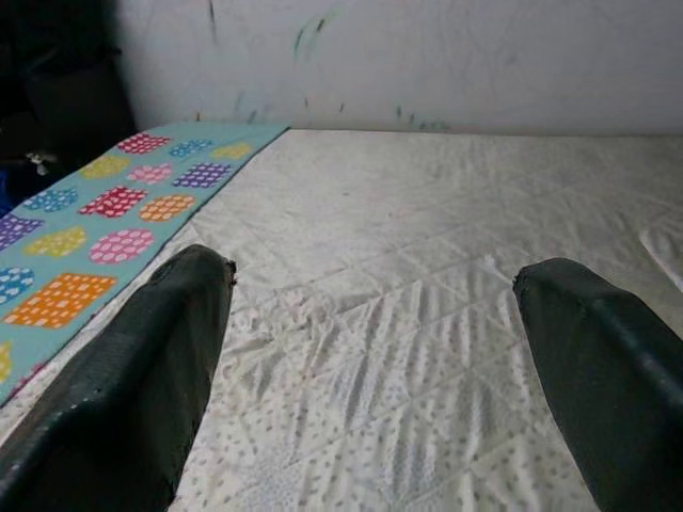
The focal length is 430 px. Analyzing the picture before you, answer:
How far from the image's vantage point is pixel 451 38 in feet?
3.945

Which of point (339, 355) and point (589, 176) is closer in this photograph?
point (339, 355)

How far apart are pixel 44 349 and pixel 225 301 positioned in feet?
2.366

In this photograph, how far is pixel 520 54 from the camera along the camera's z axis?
1178 mm

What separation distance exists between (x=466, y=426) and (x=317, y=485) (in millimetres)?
184

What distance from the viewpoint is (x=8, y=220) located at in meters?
1.025

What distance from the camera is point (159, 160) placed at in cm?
124.7

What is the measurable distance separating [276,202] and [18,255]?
0.545m

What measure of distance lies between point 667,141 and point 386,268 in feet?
3.031

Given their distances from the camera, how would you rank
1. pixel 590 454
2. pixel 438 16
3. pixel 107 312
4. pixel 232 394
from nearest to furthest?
pixel 590 454 < pixel 232 394 < pixel 107 312 < pixel 438 16

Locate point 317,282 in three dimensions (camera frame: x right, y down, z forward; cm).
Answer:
(-4.4, 4.8, 75.2)

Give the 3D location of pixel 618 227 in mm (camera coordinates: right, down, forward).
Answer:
(532, -52, 837)

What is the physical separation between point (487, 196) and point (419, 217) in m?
0.176

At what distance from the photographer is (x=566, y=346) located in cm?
8.3

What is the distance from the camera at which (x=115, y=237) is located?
36.41 inches

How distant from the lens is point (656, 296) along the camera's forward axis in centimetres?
67.8

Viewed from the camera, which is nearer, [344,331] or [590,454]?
[590,454]

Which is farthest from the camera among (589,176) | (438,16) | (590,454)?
(438,16)

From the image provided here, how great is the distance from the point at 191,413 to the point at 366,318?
596 mm

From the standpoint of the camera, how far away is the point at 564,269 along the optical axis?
9.2cm

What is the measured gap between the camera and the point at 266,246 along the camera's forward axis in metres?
0.855

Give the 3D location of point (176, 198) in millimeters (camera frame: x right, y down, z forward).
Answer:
(-404, -135, 1054)

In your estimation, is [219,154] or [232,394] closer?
[232,394]
